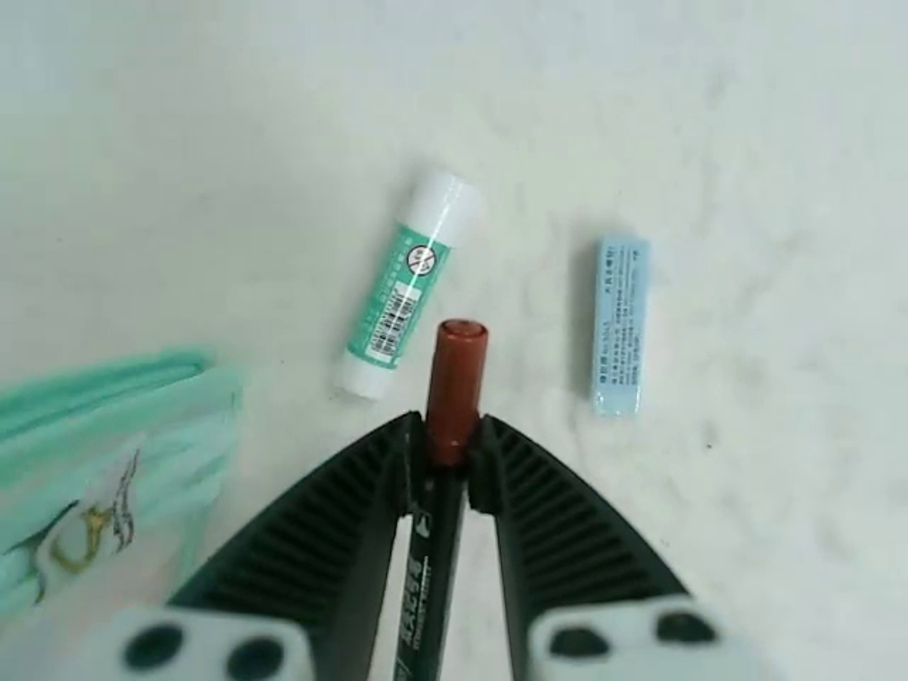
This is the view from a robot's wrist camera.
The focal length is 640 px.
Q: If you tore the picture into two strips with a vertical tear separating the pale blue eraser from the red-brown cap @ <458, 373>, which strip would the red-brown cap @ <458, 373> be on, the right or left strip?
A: left
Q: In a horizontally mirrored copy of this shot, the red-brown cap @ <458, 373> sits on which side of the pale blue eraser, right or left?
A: right
